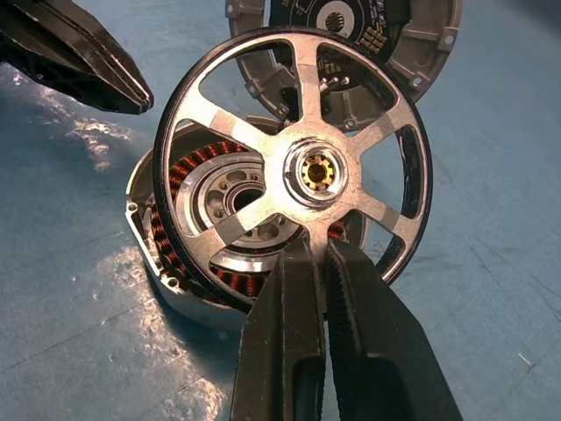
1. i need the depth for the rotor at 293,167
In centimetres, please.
About 9.5 cm from the camera.
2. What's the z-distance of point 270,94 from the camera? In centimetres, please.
14.0 cm from the camera.
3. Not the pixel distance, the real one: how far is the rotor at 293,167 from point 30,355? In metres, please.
Best guess: 0.116 m.
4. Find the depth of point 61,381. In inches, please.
It's roughly 4.7 in from the lens.
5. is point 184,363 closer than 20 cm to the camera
yes
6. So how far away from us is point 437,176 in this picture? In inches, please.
I'd estimate 8.3 in.
